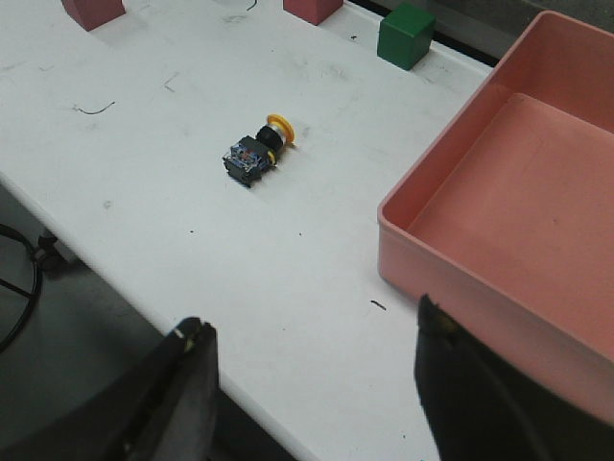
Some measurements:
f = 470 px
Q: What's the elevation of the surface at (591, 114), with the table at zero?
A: 21 mm
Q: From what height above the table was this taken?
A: 397 mm
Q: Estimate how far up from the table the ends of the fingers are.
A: 281 mm
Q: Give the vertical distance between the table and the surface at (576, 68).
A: 64 mm
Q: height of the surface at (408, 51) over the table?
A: 30 mm
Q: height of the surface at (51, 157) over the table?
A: 0 mm
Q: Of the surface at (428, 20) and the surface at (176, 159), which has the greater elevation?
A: The surface at (428, 20)
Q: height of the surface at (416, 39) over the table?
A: 43 mm
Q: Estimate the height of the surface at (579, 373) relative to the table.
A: 61 mm
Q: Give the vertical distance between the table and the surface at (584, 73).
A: 62 mm
